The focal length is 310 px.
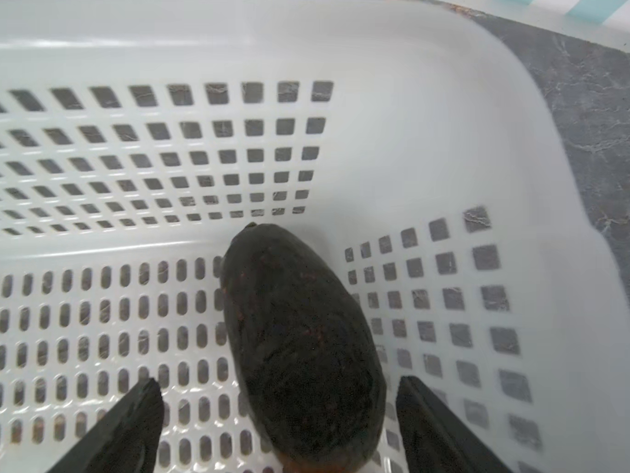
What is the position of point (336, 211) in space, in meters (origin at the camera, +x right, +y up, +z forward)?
(0.009, 0.012, 0.152)

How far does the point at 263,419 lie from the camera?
10.7 centimetres

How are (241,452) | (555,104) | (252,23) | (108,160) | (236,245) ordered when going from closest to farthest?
(252,23)
(108,160)
(236,245)
(241,452)
(555,104)

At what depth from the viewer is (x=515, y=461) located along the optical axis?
0.305ft

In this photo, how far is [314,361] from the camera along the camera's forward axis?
107 mm

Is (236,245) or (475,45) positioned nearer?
(475,45)

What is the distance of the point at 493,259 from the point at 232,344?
0.092m

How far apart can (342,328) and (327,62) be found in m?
0.080

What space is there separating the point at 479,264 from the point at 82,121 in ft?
0.412

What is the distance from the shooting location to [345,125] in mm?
105

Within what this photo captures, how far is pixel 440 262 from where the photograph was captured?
4.35 inches

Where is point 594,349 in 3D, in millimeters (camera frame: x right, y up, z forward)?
(62, -24, 79)

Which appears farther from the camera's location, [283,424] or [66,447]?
[66,447]

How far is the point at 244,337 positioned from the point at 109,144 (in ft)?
0.257

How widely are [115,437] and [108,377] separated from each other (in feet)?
0.339

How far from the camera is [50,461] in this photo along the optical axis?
13.5 centimetres

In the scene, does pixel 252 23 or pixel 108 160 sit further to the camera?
pixel 108 160

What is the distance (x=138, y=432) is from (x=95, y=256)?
0.111 m

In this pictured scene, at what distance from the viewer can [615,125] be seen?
0.743ft

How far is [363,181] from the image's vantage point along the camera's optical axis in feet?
0.413

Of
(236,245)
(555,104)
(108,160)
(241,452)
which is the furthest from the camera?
(555,104)

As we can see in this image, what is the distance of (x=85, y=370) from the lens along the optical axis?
143mm

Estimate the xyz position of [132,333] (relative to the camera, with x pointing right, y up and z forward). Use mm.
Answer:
(-94, -46, 150)
